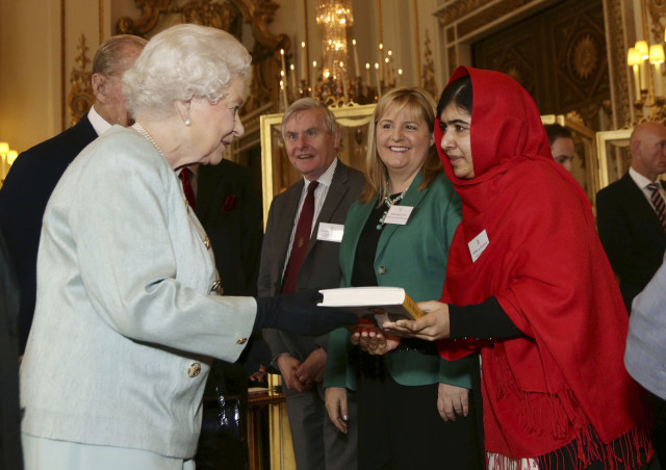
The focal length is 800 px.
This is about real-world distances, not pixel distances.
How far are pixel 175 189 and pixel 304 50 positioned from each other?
8002mm

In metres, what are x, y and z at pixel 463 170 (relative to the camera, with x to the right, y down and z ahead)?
(0.37, -0.19, 2.28)

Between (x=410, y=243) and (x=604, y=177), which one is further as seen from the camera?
(x=604, y=177)

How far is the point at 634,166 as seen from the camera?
500 centimetres

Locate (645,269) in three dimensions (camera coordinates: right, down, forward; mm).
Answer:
(1795, 200, 4590)

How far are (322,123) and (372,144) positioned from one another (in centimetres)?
92

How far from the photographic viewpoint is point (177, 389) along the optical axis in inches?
65.2

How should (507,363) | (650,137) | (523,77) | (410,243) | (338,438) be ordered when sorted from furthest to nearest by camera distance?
1. (523,77)
2. (650,137)
3. (338,438)
4. (410,243)
5. (507,363)

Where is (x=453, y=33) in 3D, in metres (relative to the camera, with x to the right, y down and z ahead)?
(1.38, -2.31, 9.17)

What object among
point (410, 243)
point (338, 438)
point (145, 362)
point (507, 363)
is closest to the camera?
point (145, 362)

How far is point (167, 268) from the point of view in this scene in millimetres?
1587

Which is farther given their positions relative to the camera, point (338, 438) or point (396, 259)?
point (338, 438)

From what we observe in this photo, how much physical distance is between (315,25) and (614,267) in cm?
645

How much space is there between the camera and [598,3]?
295 inches

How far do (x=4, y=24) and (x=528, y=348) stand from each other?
30.6 feet

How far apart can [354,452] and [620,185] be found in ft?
8.42

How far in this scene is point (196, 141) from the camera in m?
1.85

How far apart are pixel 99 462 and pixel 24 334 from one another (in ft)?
2.69

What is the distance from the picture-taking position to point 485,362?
212 centimetres

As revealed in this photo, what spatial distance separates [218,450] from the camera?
7.50 feet

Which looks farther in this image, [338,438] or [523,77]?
[523,77]

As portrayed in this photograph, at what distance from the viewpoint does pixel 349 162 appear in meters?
5.18

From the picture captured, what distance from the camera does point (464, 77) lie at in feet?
7.64
